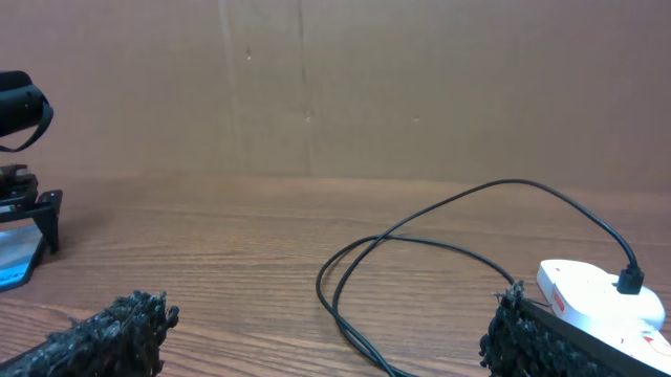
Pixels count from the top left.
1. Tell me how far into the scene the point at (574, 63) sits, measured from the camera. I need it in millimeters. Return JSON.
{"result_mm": 505}
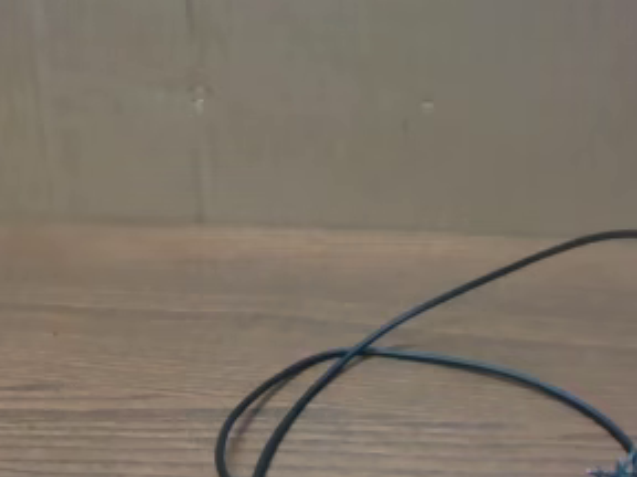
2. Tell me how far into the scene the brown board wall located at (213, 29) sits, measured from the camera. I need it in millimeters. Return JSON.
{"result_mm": 589}
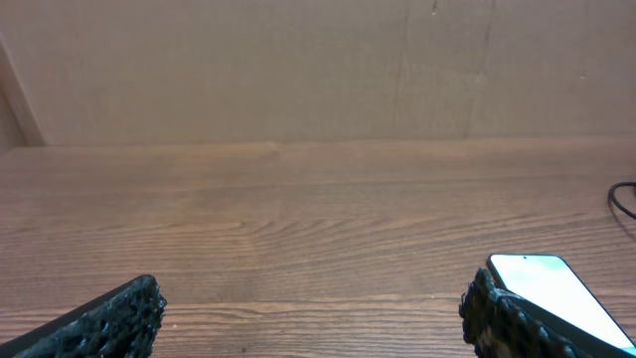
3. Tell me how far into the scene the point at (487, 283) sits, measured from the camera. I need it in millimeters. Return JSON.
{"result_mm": 89}
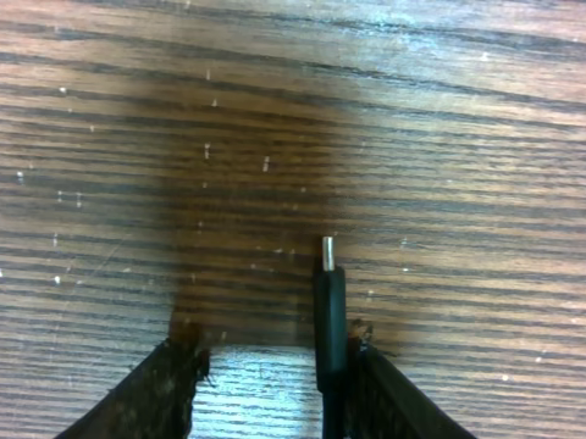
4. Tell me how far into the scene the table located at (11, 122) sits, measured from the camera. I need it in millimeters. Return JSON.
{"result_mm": 82}
